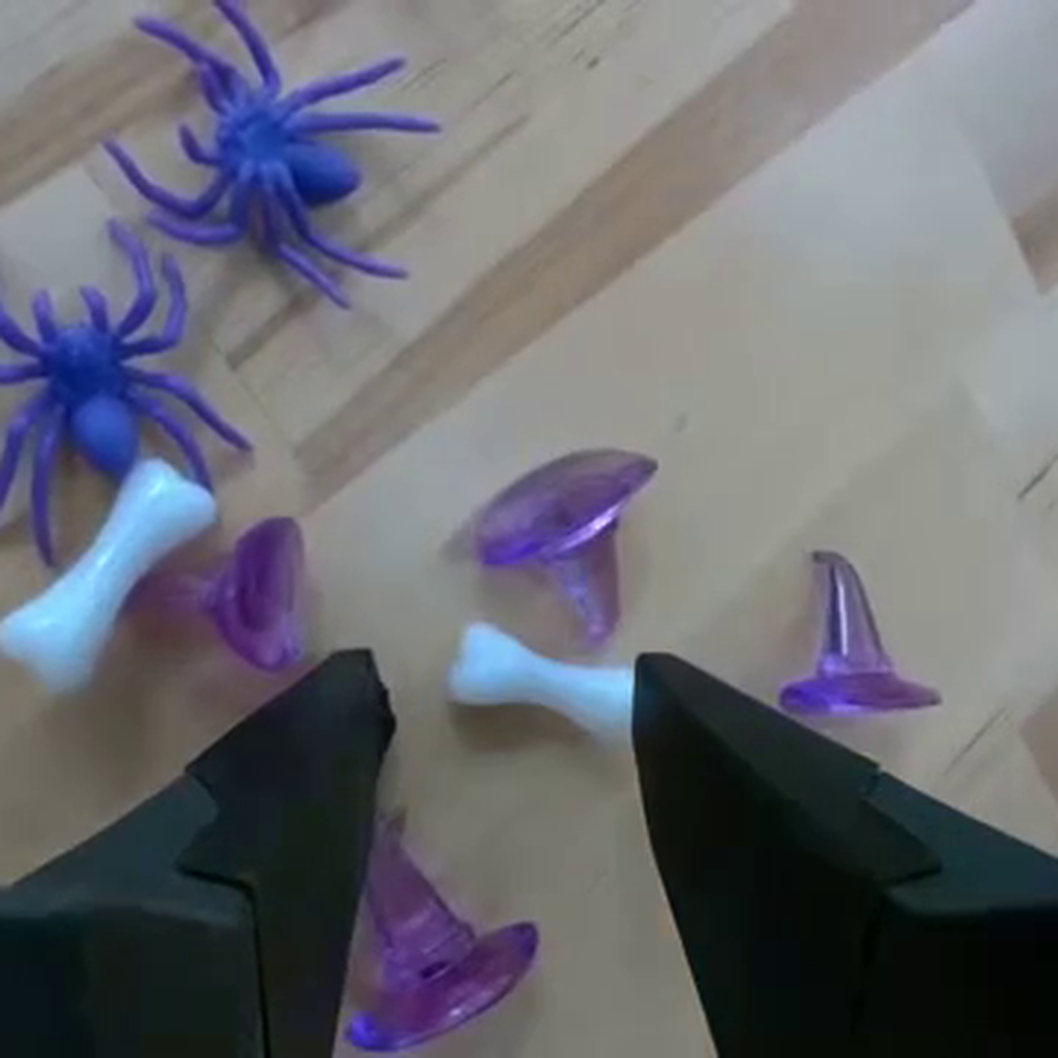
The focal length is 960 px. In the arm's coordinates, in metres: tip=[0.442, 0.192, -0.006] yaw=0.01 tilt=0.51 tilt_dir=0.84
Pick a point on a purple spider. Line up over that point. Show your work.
Purple spider: at (80, 354)
Spot straight below the gripper: (502, 697)
Offset right in the picture ≈ -0.047 m
Offset up in the picture ≈ 0.037 m
Picture right, in the arm's axes = (cos(yaw), sin(yaw)) = (cos(0.01), sin(0.01)) = (1.000, 0.010)
Picture up, in the arm's axes = (-sin(yaw), cos(yaw)) = (-0.010, 1.000)
Move = offset right * picture right + offset up * picture up = -0.047 * (1.000, 0.010) + 0.037 * (-0.010, 1.000) = (-0.047, 0.037) m
Goal = tip + move = (0.442, 0.192) + (-0.047, 0.037) = (0.395, 0.229) m
Distance to move = sqrt((-0.047)^2 + 0.037^2) = 0.060 m
Lined up before moving (within 0.02 m)? 0.060 >= 0.02, so no
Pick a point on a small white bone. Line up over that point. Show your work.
Small white bone: at (54, 633)
Spot straight below the gripper: (502, 697)
Offset right in the picture ≈ -0.050 m
Offset up in the picture ≈ 0.009 m
Picture right, in the arm's axes = (cos(yaw), sin(yaw)) = (cos(0.01), sin(0.01)) = (1.000, 0.010)
Picture up, in the arm's axes = (-sin(yaw), cos(yaw)) = (-0.010, 1.000)
Move = offset right * picture right + offset up * picture up = -0.050 * (1.000, 0.010) + 0.009 * (-0.010, 1.000) = (-0.050, 0.008) m
Goal = tip + move = (0.442, 0.192) + (-0.050, 0.008) = (0.392, 0.200) m
Distance to move = sqrt((-0.050)^2 + 0.008^2) = 0.051 m
Lined up before moving (within 0.02 m)? 0.051 >= 0.02, so no
